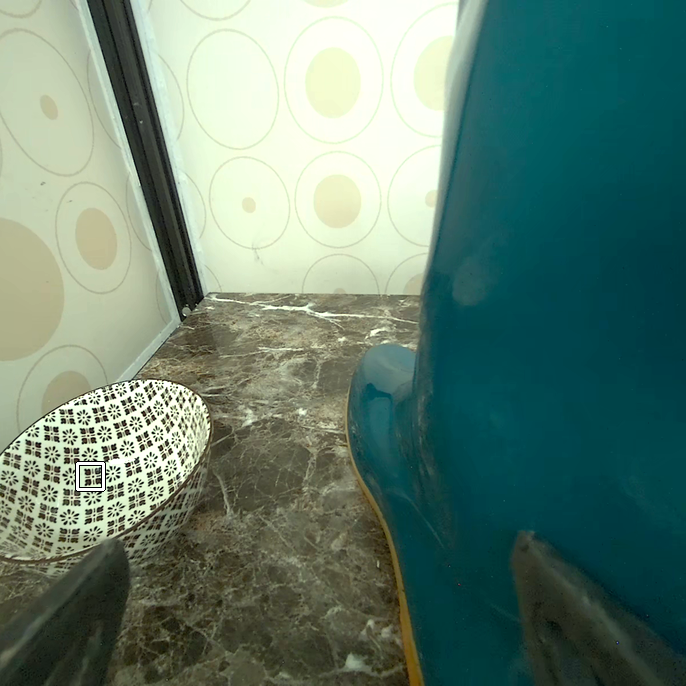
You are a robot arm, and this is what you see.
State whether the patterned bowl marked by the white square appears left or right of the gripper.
The patterned bowl marked by the white square lies to the gripper's left.

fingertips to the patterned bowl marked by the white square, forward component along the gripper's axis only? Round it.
The gripper's remaining advance to be level with the patterned bowl marked by the white square is 0.12 m.

